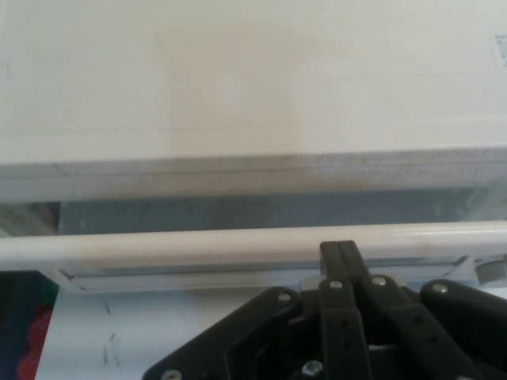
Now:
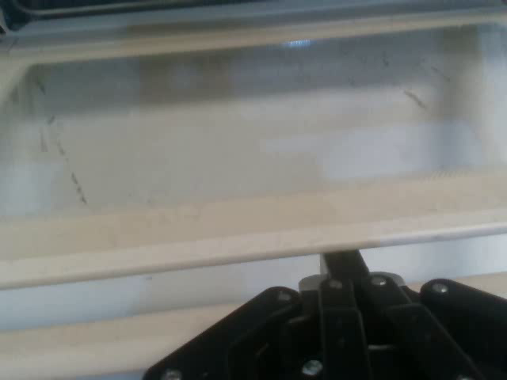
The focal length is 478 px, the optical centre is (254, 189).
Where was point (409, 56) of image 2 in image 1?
hidden
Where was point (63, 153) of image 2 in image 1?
[119, 366]
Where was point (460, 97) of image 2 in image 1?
hidden
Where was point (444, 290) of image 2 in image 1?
on the gripper
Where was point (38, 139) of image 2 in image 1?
[103, 353]
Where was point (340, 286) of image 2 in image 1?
on the gripper
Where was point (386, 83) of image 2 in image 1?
hidden
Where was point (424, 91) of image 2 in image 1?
hidden
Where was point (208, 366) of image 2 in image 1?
on the gripper
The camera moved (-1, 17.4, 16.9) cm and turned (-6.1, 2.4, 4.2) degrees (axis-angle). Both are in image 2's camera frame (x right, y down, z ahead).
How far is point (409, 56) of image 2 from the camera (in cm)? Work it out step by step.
Match in image 1: hidden, so can't triangulate
Estimated depth: about 39.8 cm
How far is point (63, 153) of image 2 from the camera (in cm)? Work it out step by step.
Match in image 1: (119, 366)
Lens distortion: small
Without the rotation = (119, 366) rotated by (6.1, -2.4, -4.2) degrees = (113, 322)
Shift in y = 322 - 153 = 169 px
Pixels from centre = 322 - 189 = 133 px
Depth = (focal length * move down - pixels from centre * move ahead) / shift = (478 * 17.4 - 133 * 16.9) / 169 = (8317.2 - 2247.7) / 169 = 6069.5 / 169 = 35.9 cm
